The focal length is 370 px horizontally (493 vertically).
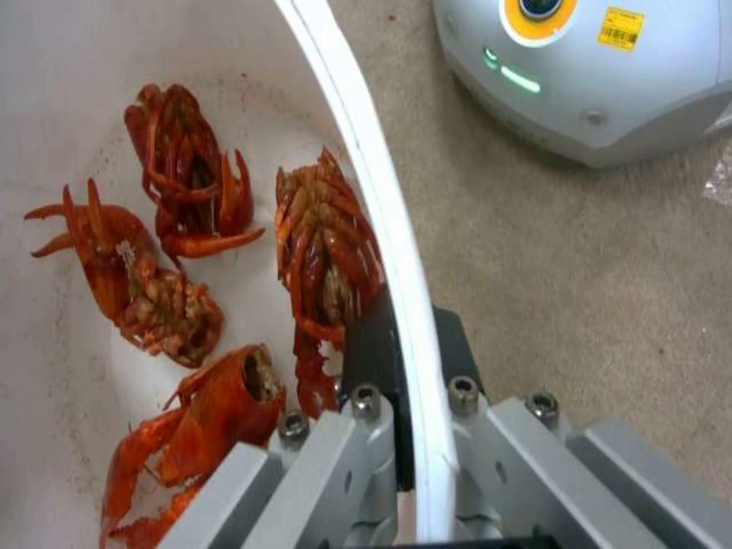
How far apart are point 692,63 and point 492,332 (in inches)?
16.21

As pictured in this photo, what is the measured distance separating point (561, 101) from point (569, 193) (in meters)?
0.193

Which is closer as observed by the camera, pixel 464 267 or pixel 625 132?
pixel 625 132

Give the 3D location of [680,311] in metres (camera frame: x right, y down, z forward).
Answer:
(0.515, 0.041, 0.613)

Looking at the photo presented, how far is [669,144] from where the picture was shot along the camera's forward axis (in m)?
0.558

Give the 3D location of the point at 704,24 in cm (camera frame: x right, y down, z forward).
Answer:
(37.4, -21.1, 41.5)

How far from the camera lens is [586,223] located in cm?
65.4

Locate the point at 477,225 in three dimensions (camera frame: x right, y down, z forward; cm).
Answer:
(21.2, -7.5, 71.7)

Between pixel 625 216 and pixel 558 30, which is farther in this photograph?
pixel 625 216

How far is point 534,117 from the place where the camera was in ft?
1.829

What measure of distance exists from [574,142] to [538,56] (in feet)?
0.426

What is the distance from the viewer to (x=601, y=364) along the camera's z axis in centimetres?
65.4

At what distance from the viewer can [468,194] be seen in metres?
0.723

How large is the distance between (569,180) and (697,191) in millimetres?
186

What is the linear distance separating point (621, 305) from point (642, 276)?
0.048 metres

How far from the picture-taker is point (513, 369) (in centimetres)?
70.7

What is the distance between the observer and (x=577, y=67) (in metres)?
0.472

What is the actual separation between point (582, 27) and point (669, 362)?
1.463 feet

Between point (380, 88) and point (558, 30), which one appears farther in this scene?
point (380, 88)

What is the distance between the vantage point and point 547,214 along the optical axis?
0.675 metres

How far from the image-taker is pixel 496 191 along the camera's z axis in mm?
705
